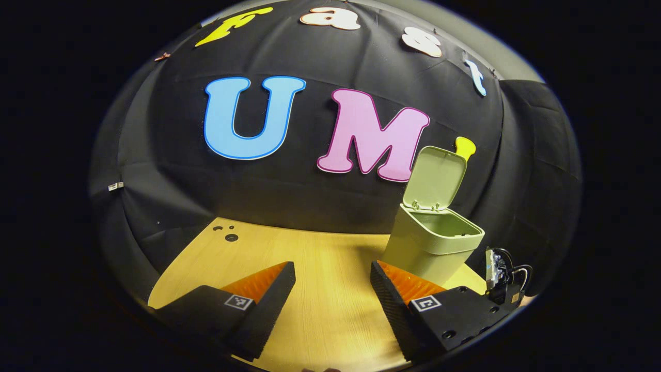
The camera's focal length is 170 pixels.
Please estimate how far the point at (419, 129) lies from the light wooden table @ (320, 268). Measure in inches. approximately 24.2 in
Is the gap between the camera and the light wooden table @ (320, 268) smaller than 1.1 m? yes
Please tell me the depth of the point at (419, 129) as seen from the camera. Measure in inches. approximately 18.5 in
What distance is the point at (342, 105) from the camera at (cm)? approximately 41.4 cm
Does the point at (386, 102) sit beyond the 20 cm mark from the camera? yes
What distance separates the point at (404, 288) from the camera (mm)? approximately 88 mm
